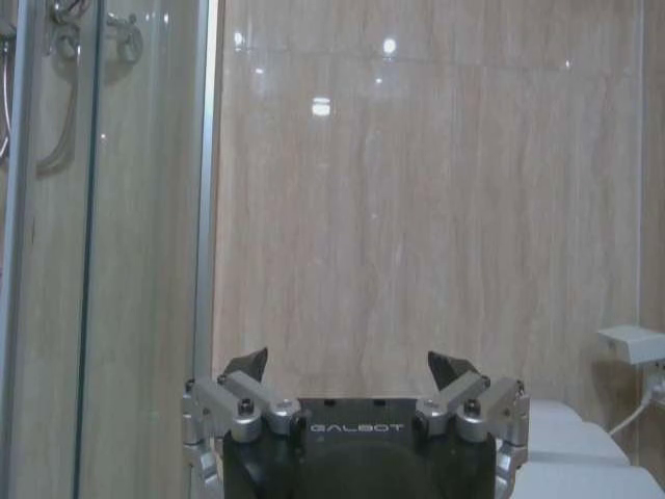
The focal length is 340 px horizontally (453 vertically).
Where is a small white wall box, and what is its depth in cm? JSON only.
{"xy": [636, 345], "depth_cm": 68.0}
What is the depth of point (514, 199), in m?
0.83
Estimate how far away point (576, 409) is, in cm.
79.0
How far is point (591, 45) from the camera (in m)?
0.85
